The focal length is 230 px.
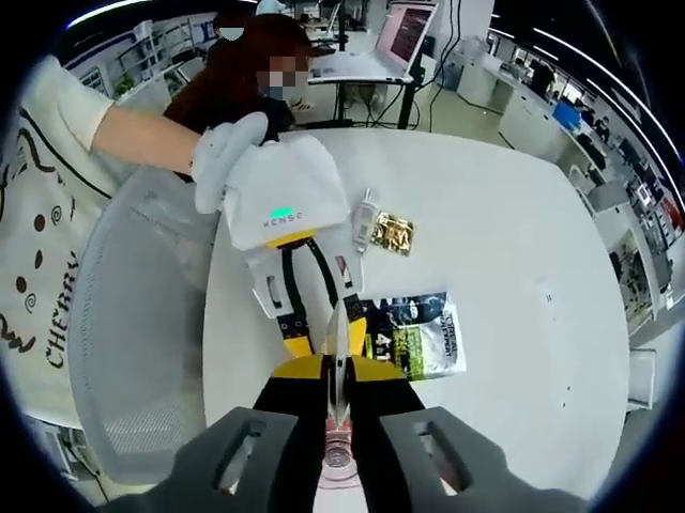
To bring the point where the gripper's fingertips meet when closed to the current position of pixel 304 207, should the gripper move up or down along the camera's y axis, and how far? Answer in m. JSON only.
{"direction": "up", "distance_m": 0.078}

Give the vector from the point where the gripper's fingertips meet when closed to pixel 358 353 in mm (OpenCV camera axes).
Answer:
(6, 31, 63)

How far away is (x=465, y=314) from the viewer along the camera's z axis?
0.931 feet

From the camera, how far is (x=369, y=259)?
1.060ft

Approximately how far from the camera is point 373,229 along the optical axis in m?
0.334

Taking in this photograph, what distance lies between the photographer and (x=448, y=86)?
2466 mm

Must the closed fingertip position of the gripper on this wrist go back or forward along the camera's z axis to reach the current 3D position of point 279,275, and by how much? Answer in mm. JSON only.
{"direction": "forward", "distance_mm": 44}

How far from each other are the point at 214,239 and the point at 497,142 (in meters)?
2.802

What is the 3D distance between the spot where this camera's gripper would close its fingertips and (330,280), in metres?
0.069

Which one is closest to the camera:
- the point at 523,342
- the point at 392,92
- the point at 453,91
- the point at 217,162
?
the point at 217,162

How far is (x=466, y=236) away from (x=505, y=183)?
262 millimetres

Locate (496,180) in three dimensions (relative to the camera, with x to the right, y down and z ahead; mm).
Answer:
(385, -190, 435)

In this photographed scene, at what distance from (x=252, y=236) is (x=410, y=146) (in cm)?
48.6

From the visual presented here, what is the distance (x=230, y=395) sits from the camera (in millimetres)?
226

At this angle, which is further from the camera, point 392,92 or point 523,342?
point 392,92

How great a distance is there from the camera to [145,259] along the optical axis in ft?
0.757

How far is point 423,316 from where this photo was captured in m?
0.281

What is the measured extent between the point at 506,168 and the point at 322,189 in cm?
63.5

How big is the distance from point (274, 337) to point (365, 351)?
0.378 ft

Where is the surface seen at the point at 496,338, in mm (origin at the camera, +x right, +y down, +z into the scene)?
(235, 121, 264)

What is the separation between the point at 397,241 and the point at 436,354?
17.6 centimetres

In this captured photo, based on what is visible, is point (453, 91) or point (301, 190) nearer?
point (301, 190)

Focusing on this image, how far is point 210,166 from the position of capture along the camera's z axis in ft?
0.293

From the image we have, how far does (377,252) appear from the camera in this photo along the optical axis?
0.329 m

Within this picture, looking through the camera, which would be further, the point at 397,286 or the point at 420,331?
the point at 397,286

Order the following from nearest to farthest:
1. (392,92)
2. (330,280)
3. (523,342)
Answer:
(330,280) < (523,342) < (392,92)

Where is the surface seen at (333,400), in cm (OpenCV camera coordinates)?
(-0.3, 6.7, 9.1)
